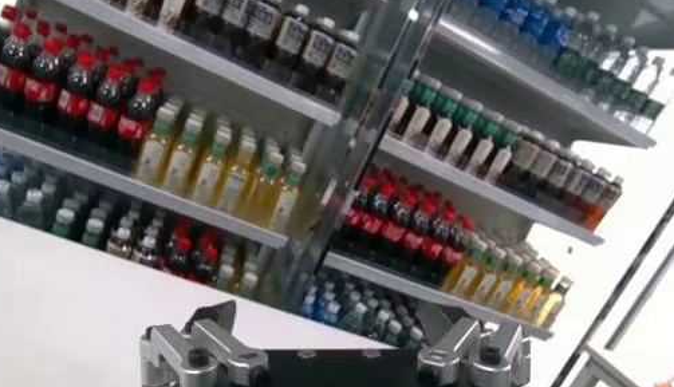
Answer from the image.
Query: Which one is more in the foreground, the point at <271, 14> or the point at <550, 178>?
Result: Looking at the point at <271, 14> and the point at <550, 178>, the camera sits closer to the point at <271, 14>.
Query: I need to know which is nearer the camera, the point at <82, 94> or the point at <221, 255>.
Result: Of the point at <221, 255> and the point at <82, 94>, the one nearer the lens is the point at <82, 94>.
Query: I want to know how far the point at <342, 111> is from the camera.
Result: The depth of the point at <342, 111> is 1164 millimetres.
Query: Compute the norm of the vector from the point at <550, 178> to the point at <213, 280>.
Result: The distance from the point at <550, 178> to the point at <213, 280> is 1063 millimetres.
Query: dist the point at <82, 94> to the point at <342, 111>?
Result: The 3D distance between the point at <82, 94> and the point at <342, 111> comes to 633 millimetres.
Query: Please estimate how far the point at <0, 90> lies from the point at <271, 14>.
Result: Between the point at <0, 90> and the point at <271, 14>, the distance is 651 millimetres.
